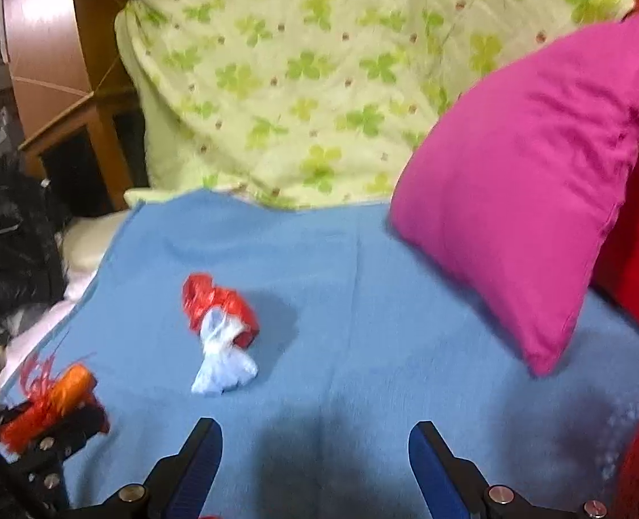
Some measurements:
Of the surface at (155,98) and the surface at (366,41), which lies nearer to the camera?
The surface at (366,41).

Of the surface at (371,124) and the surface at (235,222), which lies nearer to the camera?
The surface at (235,222).

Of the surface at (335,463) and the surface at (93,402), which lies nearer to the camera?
The surface at (93,402).

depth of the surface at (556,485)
150 mm.

